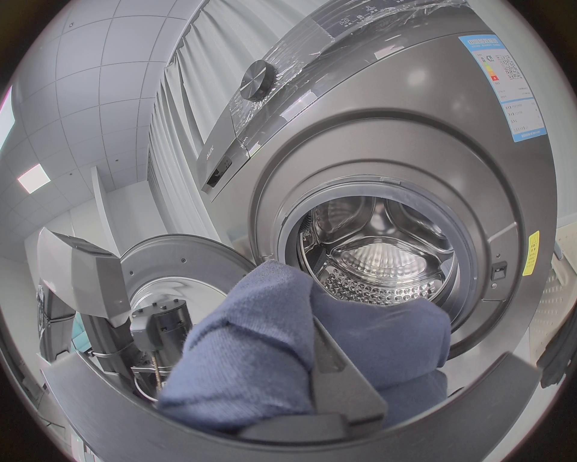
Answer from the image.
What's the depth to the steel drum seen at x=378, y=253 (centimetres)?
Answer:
47.6 centimeters.
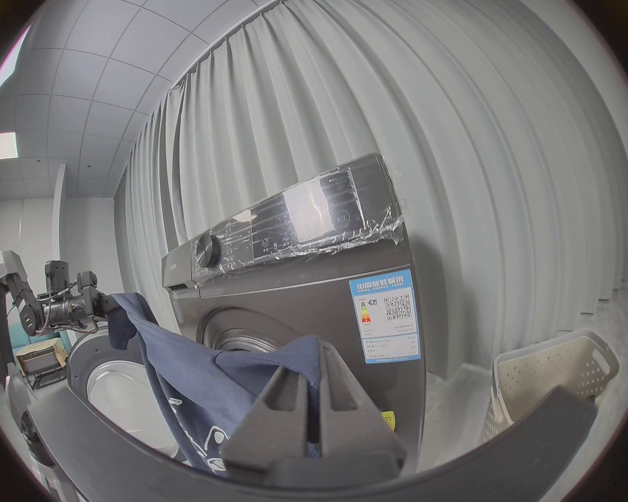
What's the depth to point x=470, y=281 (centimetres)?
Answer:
57.5 centimeters.
